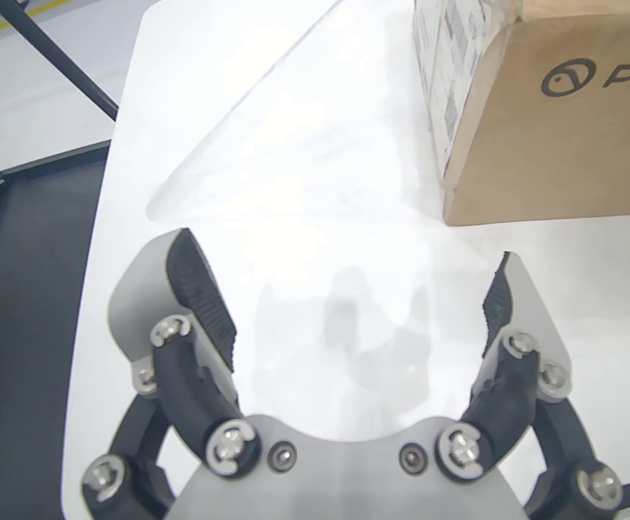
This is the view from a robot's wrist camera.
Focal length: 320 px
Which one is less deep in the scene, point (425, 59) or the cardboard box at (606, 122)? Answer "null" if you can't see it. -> Going with the cardboard box at (606, 122).
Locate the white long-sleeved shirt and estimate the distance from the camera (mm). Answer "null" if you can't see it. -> null
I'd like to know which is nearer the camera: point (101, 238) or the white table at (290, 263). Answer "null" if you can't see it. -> The white table at (290, 263) is closer.
